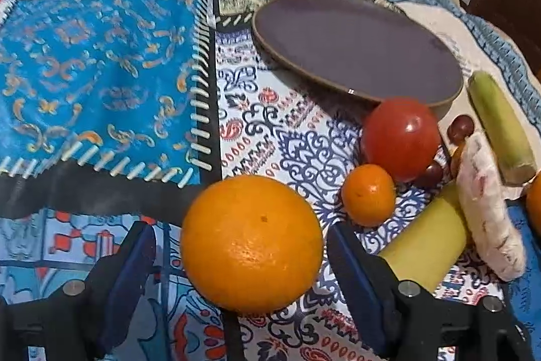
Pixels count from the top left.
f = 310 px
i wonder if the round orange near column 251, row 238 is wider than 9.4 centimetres No.
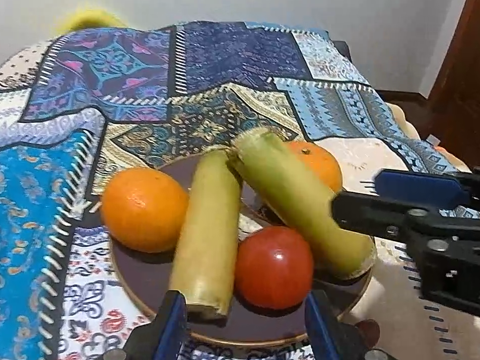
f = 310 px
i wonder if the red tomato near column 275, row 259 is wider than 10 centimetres No.
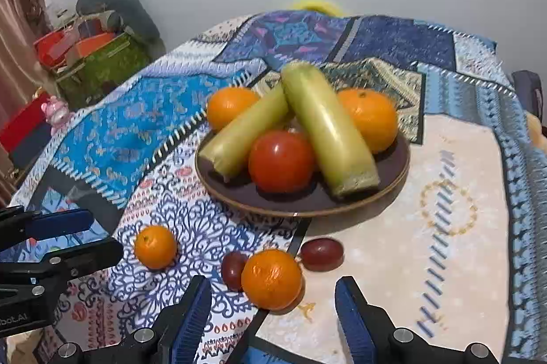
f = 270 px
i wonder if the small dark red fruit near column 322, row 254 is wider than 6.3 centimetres No.
